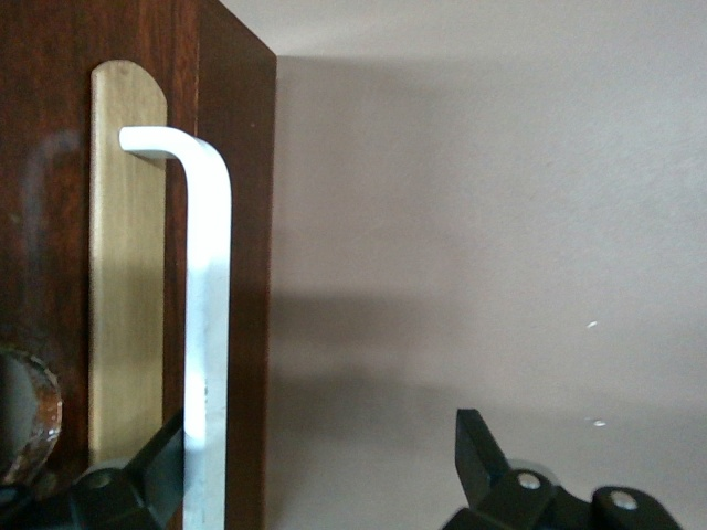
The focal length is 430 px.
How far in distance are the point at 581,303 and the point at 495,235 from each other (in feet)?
0.193

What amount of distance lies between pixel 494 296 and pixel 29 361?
0.702 feet

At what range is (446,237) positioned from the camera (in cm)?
25.3

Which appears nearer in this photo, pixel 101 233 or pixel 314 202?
pixel 101 233

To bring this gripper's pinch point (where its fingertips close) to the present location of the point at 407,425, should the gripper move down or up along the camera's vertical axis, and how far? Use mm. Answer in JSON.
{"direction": "down", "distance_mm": 34}

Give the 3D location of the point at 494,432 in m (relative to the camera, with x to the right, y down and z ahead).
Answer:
(0.080, 0.095, 0.249)

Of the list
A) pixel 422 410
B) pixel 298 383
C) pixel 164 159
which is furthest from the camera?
pixel 298 383

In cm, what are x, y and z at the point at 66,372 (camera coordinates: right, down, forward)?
(-9.2, 3.3, 13.5)

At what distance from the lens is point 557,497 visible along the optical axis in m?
0.100

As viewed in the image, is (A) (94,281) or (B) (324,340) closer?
(A) (94,281)

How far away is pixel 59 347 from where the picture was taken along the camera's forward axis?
0.437 feet

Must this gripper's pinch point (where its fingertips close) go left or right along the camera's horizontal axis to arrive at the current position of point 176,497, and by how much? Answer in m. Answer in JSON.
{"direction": "left", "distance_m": 0.044}

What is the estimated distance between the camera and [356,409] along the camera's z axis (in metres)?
0.273

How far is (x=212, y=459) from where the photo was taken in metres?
0.133

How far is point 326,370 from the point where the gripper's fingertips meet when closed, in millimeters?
114

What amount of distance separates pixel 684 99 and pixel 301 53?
0.217 m

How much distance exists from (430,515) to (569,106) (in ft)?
0.828

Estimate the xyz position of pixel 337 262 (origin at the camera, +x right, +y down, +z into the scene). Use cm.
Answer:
(-1.2, -0.5, 27.3)

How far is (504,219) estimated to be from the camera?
0.243m

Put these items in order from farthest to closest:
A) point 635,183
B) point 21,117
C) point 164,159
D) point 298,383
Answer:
1. point 298,383
2. point 635,183
3. point 164,159
4. point 21,117

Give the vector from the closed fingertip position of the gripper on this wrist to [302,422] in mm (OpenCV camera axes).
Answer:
(-26, 40, 121)

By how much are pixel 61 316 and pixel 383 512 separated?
0.739ft

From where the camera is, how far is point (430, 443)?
261mm

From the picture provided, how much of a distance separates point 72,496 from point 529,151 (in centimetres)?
24.4

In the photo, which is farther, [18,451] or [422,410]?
[422,410]

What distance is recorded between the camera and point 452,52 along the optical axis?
247mm

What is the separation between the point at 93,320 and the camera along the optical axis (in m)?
0.138
